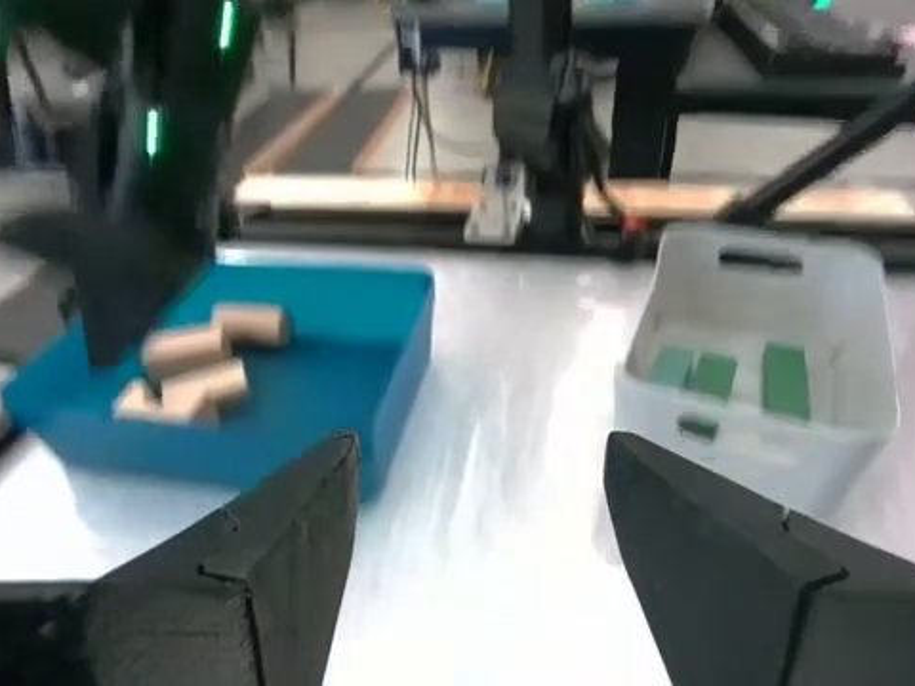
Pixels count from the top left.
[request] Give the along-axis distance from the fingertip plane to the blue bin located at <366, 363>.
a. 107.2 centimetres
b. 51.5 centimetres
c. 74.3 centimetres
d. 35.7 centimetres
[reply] d
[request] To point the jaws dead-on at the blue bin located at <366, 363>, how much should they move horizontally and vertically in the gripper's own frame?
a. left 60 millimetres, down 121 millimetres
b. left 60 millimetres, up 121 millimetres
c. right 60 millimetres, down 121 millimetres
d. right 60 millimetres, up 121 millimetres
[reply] a
